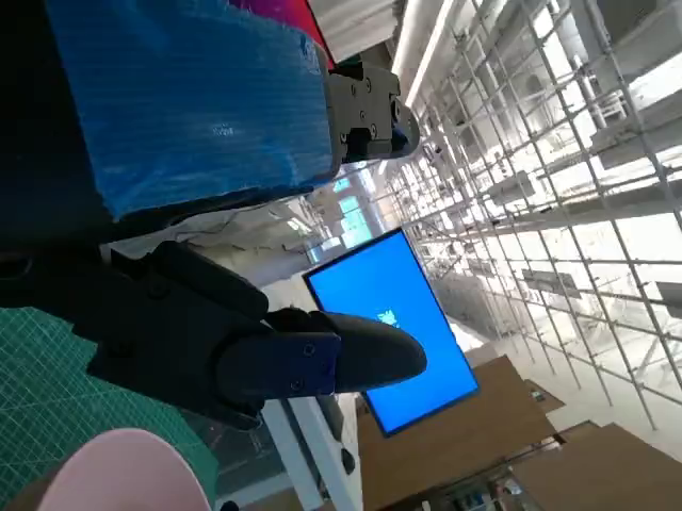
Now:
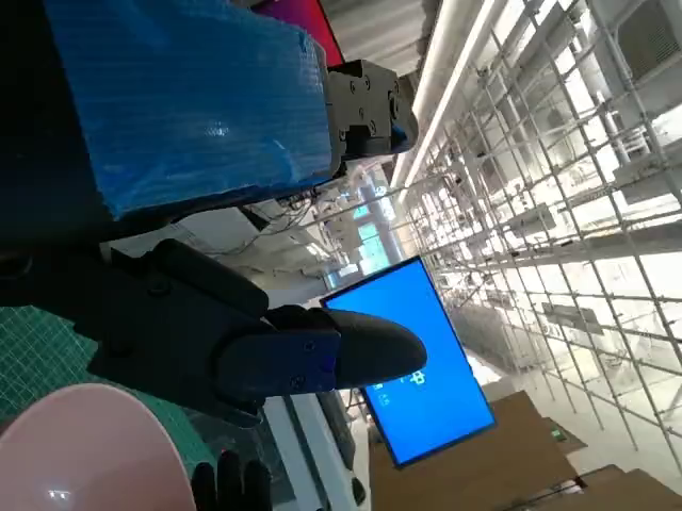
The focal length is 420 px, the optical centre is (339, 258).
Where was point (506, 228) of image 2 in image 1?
[486, 196]
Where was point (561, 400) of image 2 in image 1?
[540, 363]
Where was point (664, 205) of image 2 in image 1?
[640, 170]
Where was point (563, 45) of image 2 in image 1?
[541, 5]
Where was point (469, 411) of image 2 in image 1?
[454, 378]
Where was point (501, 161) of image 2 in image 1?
[480, 129]
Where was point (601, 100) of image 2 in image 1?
[579, 64]
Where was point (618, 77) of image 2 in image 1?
[596, 40]
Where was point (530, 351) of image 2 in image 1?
[510, 317]
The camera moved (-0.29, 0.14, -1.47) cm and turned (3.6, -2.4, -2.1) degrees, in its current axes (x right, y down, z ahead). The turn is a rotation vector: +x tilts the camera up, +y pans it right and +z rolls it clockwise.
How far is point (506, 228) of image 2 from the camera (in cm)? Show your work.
Same point in image 1: (486, 196)
Lens distortion: small
With the camera's turn undone = (486, 196) rotated by (-3.6, 2.4, 2.1) degrees = (507, 228)
Disparity in x = 507 - 506 = 1 px, too small to triangulate
Estimated depth: about 467.9 cm
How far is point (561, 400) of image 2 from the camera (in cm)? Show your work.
Same point in image 1: (540, 363)
Lens distortion: small
With the camera's turn undone = (540, 363) rotated by (-3.6, 2.4, 2.1) degrees = (561, 402)
Disparity in y = 402 - 400 = 2 px, too small to triangulate
Estimated depth: about 466.8 cm
